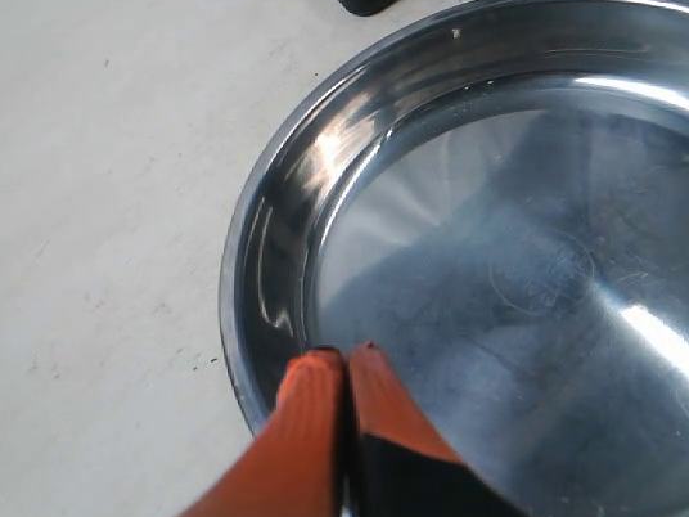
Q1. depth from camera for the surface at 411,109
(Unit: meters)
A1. 0.292 meters.

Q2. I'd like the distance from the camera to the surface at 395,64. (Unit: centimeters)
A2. 27.8 centimeters.

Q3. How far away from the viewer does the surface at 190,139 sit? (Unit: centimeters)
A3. 34.4 centimeters from the camera.

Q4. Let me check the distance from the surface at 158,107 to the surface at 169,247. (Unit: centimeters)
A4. Somewhere around 10.1 centimeters.

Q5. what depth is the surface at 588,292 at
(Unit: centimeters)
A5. Maybe 23.9 centimeters.

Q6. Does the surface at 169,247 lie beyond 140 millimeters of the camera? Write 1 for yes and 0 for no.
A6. 1

